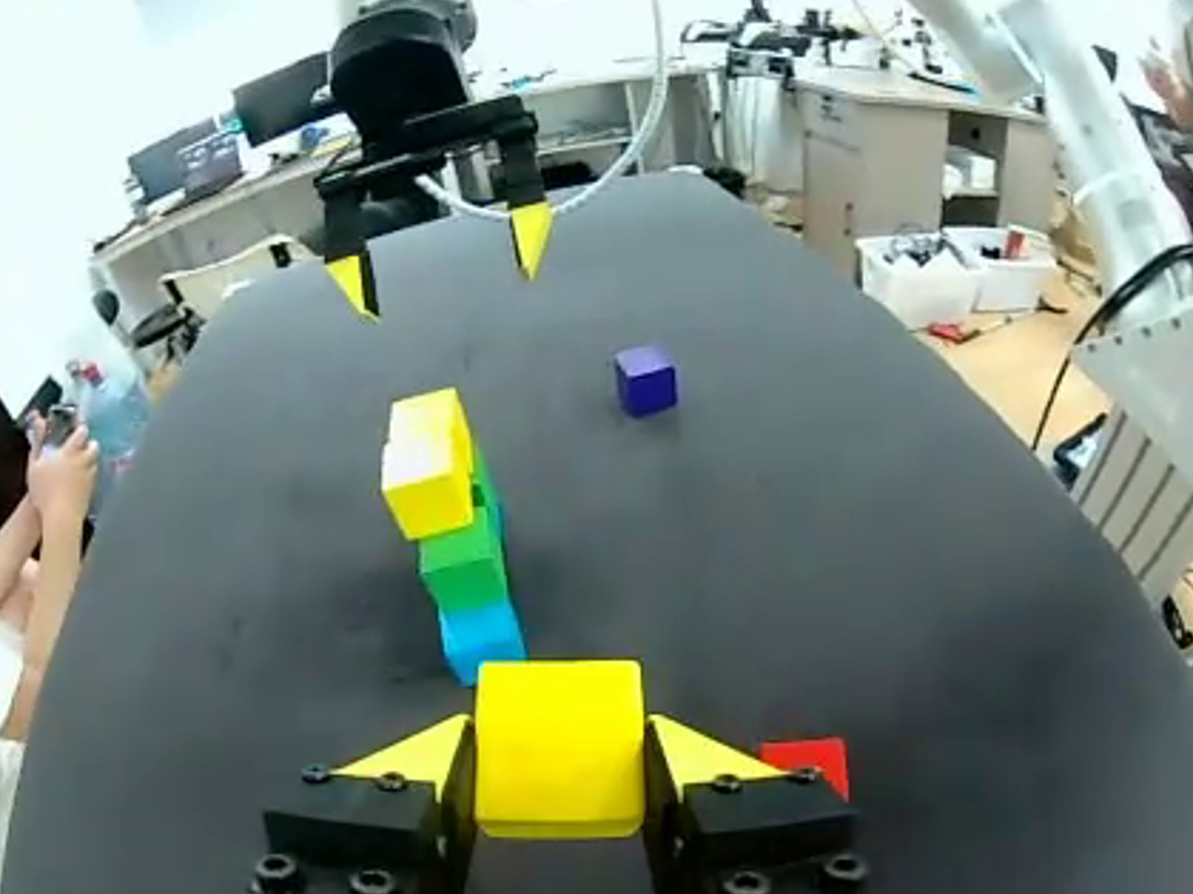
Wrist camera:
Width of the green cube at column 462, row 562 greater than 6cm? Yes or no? no
